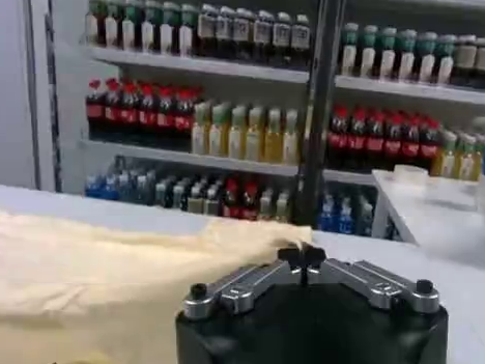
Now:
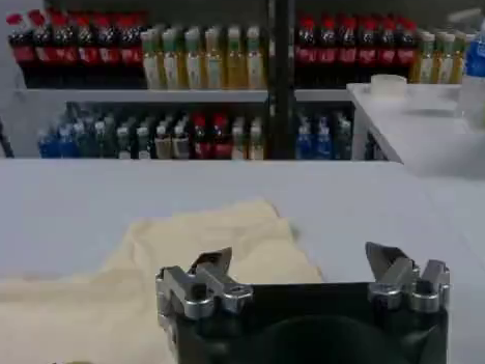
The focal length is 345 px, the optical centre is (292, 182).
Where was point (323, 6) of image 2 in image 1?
[357, 100]
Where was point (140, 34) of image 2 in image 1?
[194, 106]
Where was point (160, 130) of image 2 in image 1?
[194, 190]
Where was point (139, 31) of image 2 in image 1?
[193, 103]
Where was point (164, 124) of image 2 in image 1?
[198, 186]
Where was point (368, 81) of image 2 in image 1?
[392, 169]
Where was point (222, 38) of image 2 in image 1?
[263, 118]
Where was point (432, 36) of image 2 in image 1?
[455, 137]
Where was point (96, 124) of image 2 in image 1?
[139, 178]
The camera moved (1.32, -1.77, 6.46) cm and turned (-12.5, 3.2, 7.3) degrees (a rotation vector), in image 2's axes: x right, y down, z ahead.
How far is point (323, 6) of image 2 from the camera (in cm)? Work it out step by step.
Match in image 1: (357, 100)
Lens distortion: small
With the camera's turn undone = (357, 100) rotated by (12.5, -3.2, -7.3) degrees = (325, 9)
Parallax in y = 9 - 6 = 3 px, too small to triangulate
Depth ≈ 136.9 cm
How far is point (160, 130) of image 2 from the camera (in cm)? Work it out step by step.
Match in image 1: (194, 190)
Lens distortion: small
With the camera's turn undone = (194, 190) rotated by (12.5, -3.2, -7.3) degrees = (168, 128)
Parallax in x = 168 - 160 = 8 px, too small to triangulate
Depth ≈ 128.8 cm
